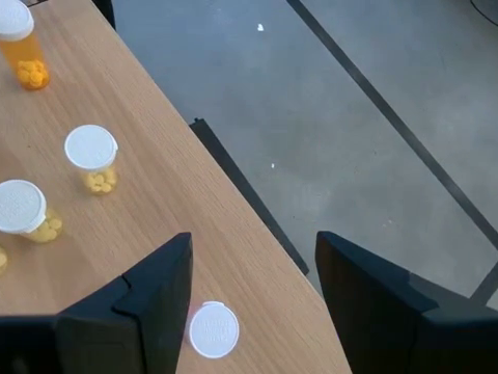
Seen from the wrist camera, the white cap is offset from the fingertips by two centimetres to the left.
The approach depth from the fingertips to the white cap is about four centimetres.
Measured in the wrist cam image, the white cap's vertical distance from the end effector's aim line is seven centimetres down.
